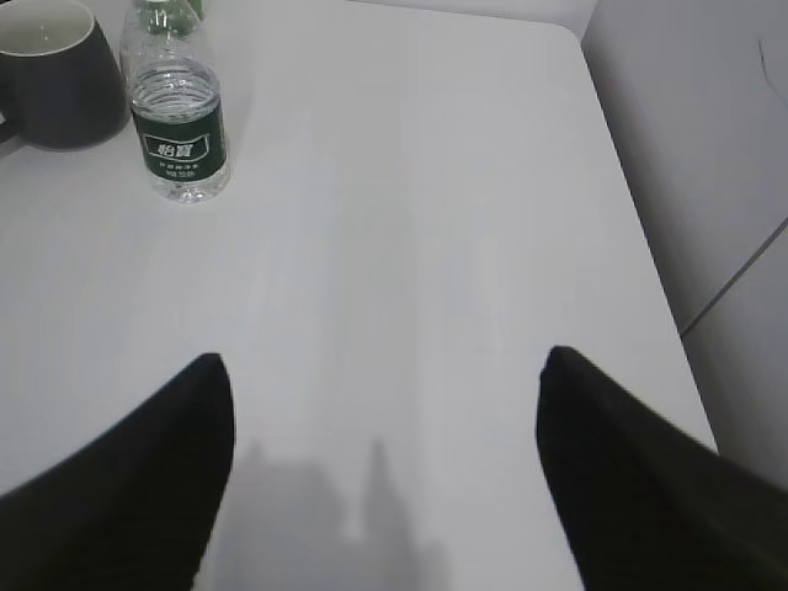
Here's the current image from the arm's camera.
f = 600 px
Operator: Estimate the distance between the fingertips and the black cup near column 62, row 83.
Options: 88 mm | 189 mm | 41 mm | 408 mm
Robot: 408 mm
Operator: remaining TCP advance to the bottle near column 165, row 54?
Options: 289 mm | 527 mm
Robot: 289 mm
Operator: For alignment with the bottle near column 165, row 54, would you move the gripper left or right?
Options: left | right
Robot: left
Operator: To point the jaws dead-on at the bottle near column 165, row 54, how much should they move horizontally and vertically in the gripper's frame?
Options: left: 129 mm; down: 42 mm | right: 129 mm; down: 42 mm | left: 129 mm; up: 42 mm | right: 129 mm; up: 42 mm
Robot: left: 129 mm; up: 42 mm
